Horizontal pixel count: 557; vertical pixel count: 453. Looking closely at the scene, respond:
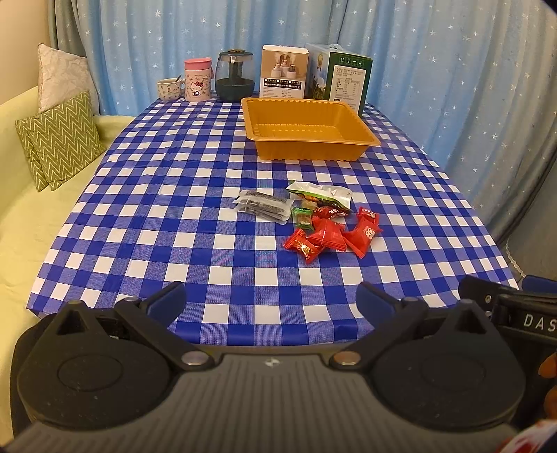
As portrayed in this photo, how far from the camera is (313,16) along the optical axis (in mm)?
681

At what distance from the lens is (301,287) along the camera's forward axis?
0.307 m

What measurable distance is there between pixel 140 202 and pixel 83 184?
82.4 cm

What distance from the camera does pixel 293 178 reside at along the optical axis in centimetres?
47.1

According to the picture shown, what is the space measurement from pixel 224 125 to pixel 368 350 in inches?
24.91

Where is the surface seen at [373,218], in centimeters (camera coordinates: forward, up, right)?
(38.7, 0.4, 16.1)

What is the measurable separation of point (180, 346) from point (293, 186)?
1.218 feet

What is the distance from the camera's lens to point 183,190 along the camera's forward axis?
16.64 inches

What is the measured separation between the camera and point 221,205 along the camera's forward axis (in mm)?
403

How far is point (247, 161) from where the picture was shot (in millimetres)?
500

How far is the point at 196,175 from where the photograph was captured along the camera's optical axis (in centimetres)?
45.6

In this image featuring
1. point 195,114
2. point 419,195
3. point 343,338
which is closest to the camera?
point 343,338

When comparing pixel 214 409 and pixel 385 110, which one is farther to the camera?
pixel 385 110

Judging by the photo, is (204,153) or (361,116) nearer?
(204,153)

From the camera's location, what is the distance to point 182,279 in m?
0.301

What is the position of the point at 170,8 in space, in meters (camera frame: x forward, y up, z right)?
(0.771, 0.913, -0.435)

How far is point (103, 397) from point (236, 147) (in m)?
0.538

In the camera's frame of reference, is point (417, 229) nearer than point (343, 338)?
No

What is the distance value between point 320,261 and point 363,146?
0.286 metres

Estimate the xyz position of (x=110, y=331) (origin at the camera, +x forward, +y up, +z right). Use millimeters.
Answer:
(74, -40, -58)

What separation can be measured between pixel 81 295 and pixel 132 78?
1.246 metres

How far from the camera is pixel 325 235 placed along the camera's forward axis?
33.1 cm

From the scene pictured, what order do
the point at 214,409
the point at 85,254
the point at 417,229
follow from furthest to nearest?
1. the point at 417,229
2. the point at 85,254
3. the point at 214,409
